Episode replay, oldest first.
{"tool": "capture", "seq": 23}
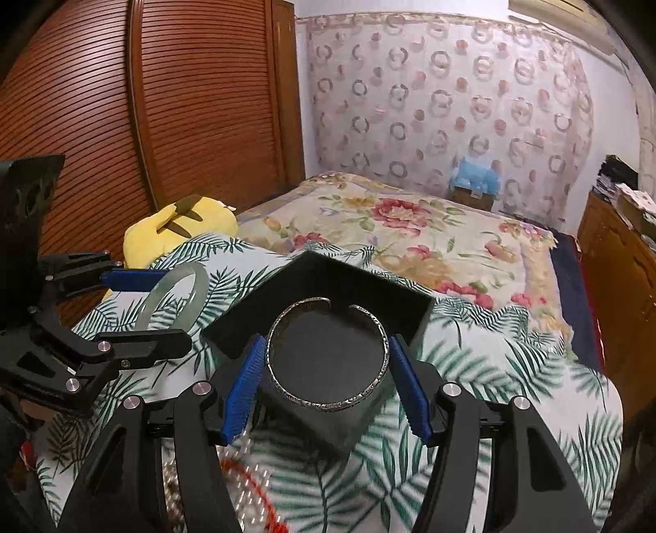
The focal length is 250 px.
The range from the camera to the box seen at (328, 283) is 239 mm.
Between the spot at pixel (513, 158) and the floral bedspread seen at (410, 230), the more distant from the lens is the spot at pixel (513, 158).
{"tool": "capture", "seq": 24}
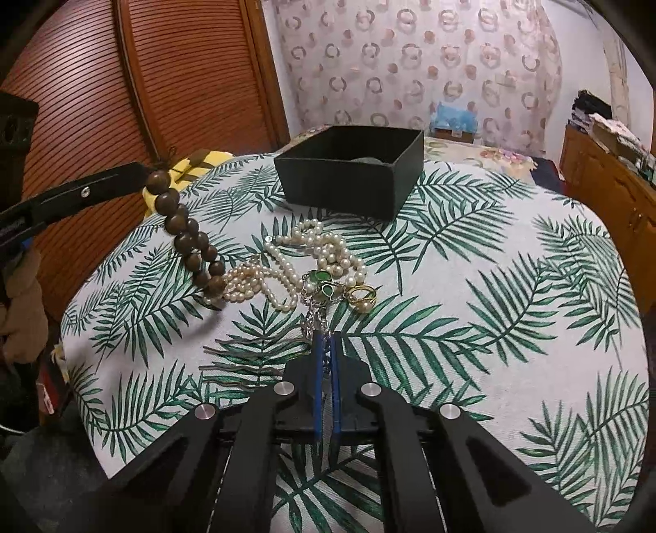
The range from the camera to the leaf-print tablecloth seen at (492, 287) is 158 mm.
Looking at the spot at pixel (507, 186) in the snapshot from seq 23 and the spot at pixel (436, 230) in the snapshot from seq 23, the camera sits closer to the spot at pixel (436, 230) in the snapshot from seq 23.
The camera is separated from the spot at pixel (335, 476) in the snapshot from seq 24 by 99 mm.
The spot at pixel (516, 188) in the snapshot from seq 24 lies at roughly 237 mm from the camera.
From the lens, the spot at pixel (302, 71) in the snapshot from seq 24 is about 1696 mm away.
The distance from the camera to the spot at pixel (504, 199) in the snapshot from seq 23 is 1516 mm.
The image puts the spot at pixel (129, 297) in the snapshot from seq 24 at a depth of 222 mm.
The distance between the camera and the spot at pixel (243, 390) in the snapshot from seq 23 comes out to 82 mm.
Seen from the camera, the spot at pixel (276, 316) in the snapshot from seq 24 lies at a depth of 176 mm.
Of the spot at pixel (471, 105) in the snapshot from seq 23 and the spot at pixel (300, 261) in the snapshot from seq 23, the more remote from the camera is the spot at pixel (471, 105) in the snapshot from seq 23.
